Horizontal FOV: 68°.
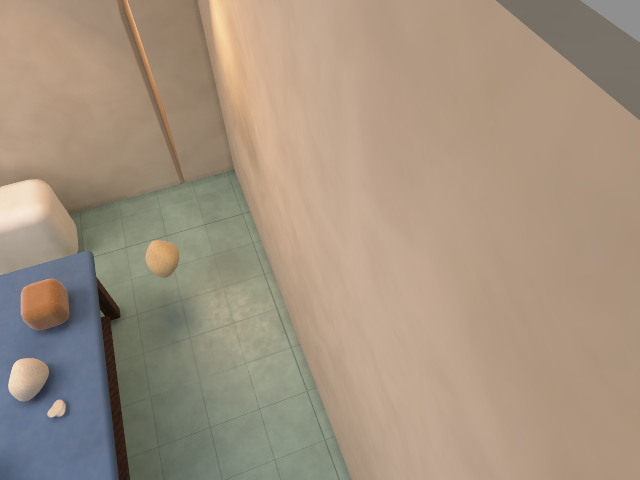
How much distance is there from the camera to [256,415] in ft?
10.47

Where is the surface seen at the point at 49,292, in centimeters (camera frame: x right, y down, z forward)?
(-155.1, 30.1, 274.3)

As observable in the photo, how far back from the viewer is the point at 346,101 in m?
1.02

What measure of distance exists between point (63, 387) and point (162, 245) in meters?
1.10

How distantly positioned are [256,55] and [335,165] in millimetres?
827

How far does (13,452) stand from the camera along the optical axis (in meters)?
2.41

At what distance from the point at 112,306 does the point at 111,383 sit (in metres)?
0.57

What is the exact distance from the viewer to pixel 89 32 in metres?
3.18

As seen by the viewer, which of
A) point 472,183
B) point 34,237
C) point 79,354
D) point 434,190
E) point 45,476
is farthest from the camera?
point 34,237

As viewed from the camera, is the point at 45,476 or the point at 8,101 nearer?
the point at 45,476

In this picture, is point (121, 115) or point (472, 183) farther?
point (121, 115)

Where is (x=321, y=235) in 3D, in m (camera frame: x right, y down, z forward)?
(0.005, -0.016, 1.670)

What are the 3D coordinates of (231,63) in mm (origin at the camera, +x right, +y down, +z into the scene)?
(-475, -948, 2570)

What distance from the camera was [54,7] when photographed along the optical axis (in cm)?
300.0

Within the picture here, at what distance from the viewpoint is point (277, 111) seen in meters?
1.76

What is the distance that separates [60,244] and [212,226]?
3.868ft

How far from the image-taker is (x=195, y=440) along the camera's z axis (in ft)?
10.18

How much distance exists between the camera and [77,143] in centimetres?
377.2

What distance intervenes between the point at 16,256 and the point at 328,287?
295.5 cm

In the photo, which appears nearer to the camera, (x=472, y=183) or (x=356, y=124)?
(x=472, y=183)

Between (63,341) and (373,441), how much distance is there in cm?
192.6

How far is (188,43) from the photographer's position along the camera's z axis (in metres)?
3.48

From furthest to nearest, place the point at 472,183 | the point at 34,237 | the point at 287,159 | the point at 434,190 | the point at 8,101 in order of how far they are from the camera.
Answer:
the point at 34,237, the point at 8,101, the point at 287,159, the point at 434,190, the point at 472,183
